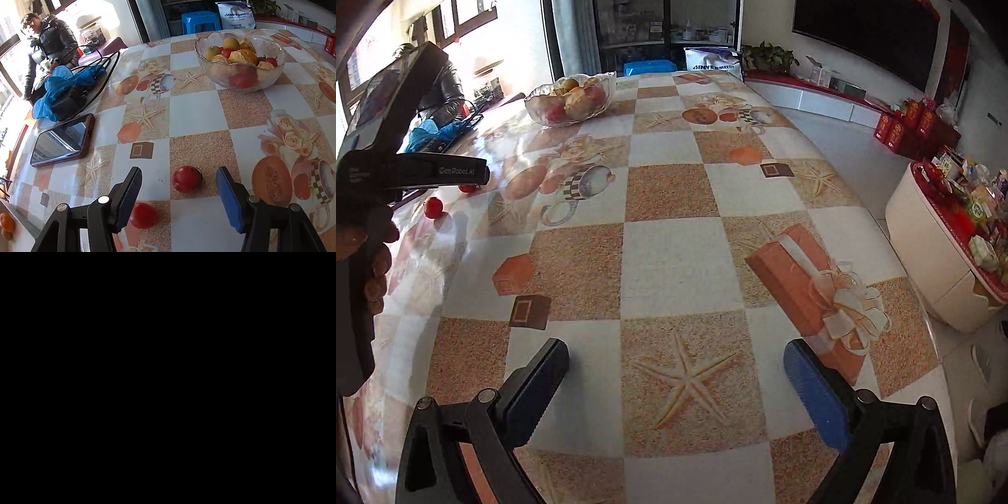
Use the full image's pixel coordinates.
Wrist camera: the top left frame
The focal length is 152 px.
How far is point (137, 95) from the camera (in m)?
0.212
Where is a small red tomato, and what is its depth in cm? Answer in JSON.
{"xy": [187, 179], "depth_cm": 11.1}
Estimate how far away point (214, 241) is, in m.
0.093
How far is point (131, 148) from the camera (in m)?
0.160
